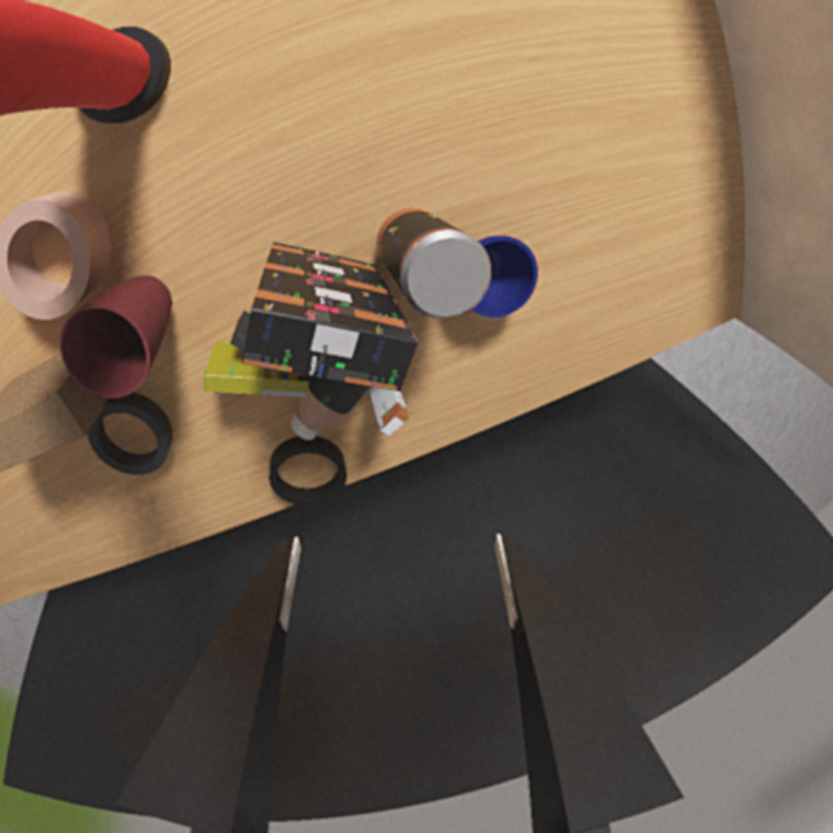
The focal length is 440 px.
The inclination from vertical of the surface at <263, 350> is 90°.
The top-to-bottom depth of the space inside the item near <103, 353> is 10.5 cm.
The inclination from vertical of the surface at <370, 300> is 0°.
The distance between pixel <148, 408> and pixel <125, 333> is 9.2 cm.
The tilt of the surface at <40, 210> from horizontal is 0°.
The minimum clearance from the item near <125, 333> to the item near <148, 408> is 7.5 cm.
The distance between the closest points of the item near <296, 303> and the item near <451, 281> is 0.7 cm.
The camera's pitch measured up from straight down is 38°.
